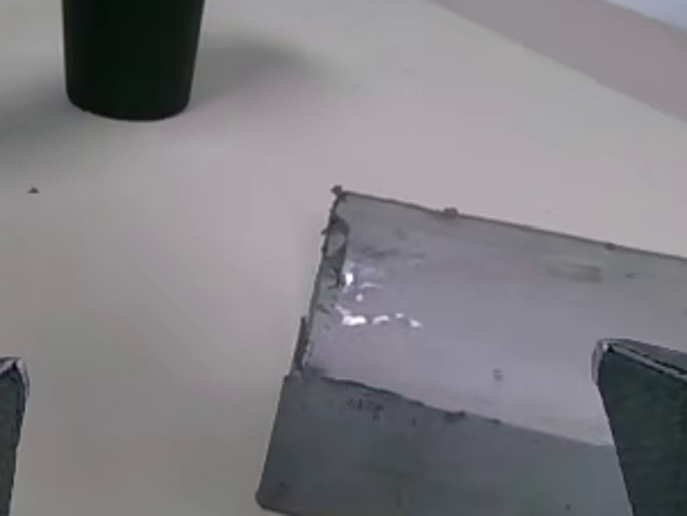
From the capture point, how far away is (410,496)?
21.7cm

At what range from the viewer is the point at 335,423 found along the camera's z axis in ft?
0.69

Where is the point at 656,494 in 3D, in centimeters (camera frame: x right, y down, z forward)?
(3.1, 2.4, 9.2)

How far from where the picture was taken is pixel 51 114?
0.41m

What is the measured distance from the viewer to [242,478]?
230 mm

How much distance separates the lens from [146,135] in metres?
0.41

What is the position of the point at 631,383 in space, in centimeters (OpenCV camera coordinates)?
(3.0, 1.3, 9.9)

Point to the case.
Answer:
(528, 392)

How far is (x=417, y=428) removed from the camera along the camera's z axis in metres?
0.21

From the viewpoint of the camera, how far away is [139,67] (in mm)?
406

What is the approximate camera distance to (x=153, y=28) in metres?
0.40
